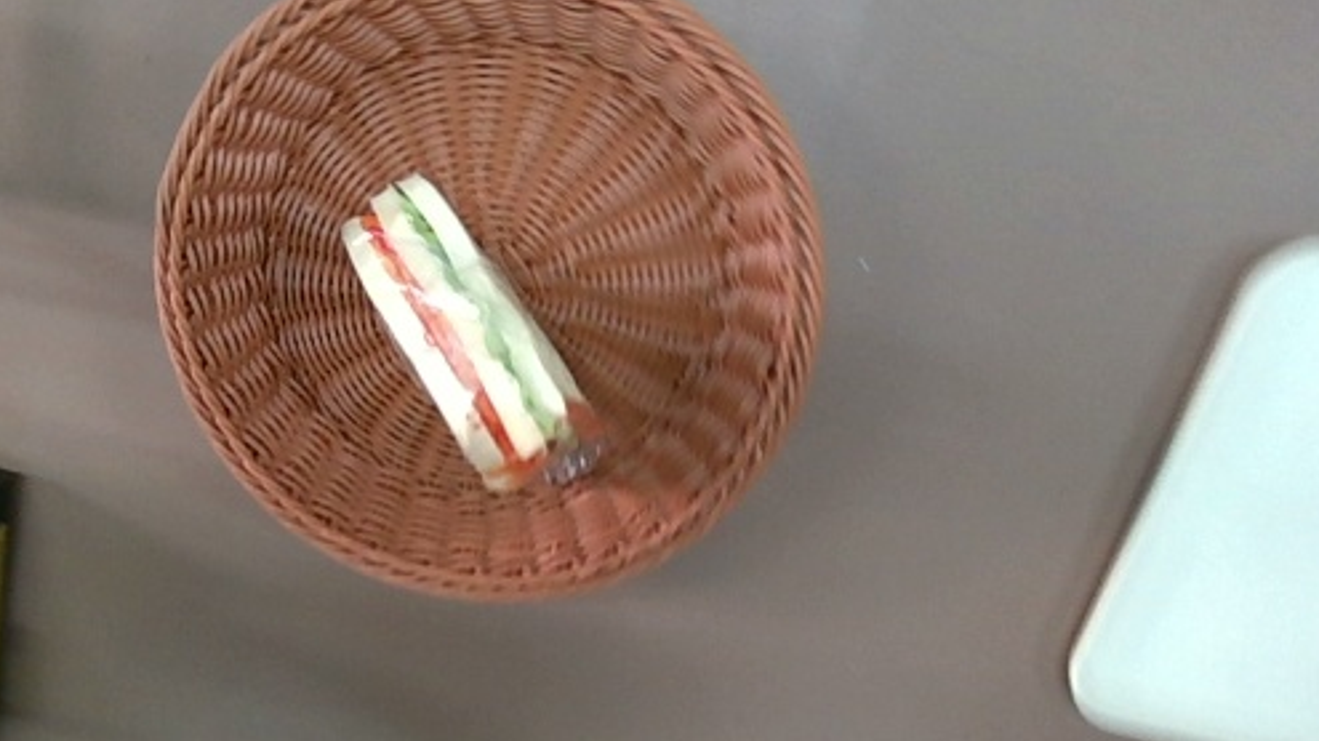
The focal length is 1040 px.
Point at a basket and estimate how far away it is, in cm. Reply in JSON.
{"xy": [691, 139], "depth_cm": 46.7}
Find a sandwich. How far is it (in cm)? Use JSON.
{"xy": [462, 334], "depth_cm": 42.0}
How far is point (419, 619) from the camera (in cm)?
57.0
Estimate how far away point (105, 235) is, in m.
0.51
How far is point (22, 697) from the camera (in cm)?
60.2
